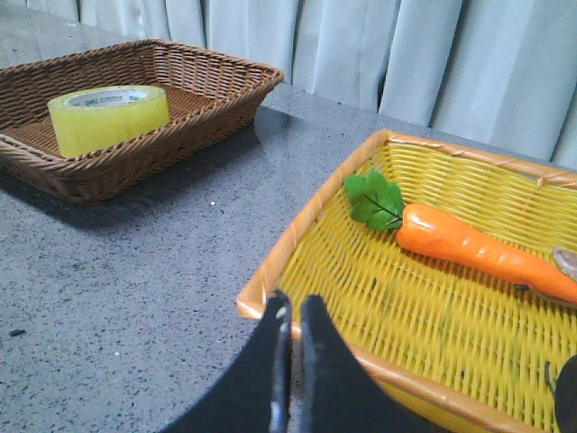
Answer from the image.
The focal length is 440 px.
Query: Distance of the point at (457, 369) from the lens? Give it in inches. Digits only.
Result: 11.1
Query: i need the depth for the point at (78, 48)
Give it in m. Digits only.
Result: 0.804
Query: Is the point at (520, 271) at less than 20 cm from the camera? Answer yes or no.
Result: no
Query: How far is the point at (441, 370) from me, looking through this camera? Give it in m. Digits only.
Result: 0.280
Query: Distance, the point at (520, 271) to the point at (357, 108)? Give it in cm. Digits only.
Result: 41.1
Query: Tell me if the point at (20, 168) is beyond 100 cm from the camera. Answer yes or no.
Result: no
